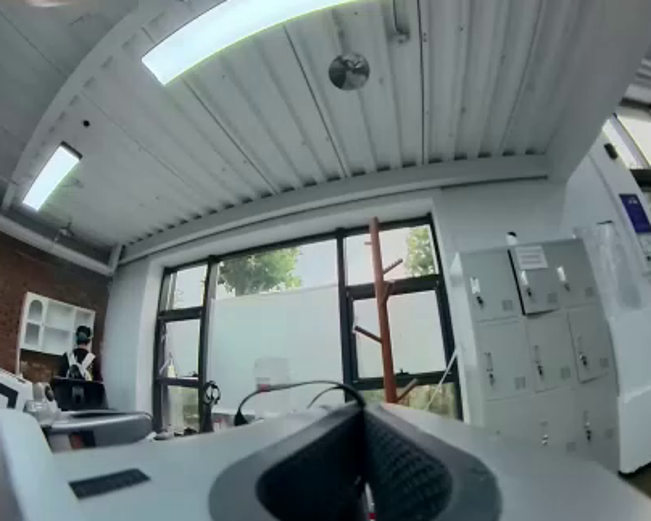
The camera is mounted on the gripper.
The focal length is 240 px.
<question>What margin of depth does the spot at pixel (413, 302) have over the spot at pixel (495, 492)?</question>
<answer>Roughly 2.01 m</answer>
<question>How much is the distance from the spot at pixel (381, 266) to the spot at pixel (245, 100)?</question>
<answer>Roughly 1.62 m</answer>
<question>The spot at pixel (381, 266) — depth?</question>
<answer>Roughly 0.75 m</answer>
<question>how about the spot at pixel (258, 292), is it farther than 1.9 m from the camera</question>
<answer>Yes</answer>
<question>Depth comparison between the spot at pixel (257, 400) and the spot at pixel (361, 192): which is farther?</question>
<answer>The spot at pixel (361, 192)</answer>
